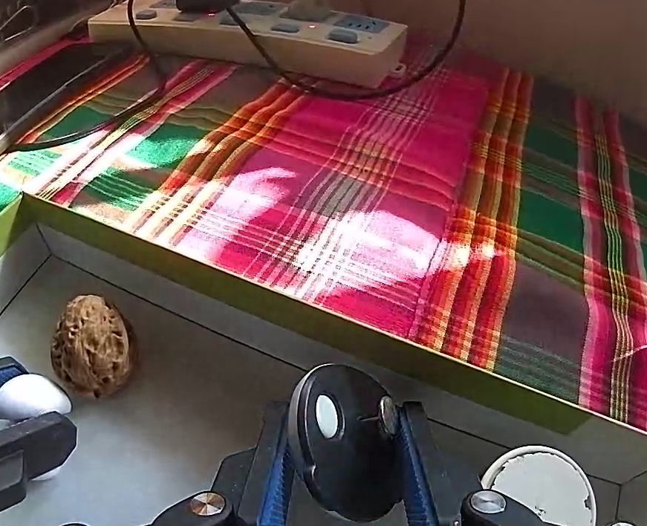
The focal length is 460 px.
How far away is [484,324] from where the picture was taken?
0.535ft

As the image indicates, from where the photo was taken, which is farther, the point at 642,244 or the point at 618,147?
the point at 618,147

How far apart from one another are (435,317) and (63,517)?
0.144m

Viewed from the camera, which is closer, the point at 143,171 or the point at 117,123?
the point at 143,171

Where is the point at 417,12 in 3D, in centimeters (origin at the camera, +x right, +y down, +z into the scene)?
(7.6, -21.3, 33.9)

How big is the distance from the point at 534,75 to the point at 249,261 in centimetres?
29.9

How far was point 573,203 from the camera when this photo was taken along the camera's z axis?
220mm

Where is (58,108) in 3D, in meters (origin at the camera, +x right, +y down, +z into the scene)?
(-0.176, -0.106, 0.255)

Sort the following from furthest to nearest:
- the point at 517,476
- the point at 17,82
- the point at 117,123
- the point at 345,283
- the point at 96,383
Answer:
the point at 17,82 → the point at 117,123 → the point at 345,283 → the point at 96,383 → the point at 517,476

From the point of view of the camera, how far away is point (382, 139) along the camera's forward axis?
0.775 feet

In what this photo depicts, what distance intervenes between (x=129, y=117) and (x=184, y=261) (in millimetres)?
163

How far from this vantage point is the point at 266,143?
0.227 m

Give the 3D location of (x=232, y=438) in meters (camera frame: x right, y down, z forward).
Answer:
(-0.027, 0.052, 0.127)

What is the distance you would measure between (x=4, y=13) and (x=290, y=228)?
1.432 ft

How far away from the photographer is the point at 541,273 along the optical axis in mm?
178

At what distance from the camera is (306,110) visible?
0.826 feet

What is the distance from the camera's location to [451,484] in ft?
0.264

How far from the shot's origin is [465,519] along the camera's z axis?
0.233ft

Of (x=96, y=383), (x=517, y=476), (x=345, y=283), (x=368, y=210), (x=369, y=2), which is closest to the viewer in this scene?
(x=517, y=476)

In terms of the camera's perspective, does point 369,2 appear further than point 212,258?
Yes

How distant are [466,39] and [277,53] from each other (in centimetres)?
16.6

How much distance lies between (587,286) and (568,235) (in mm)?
33

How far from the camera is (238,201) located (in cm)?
19.7
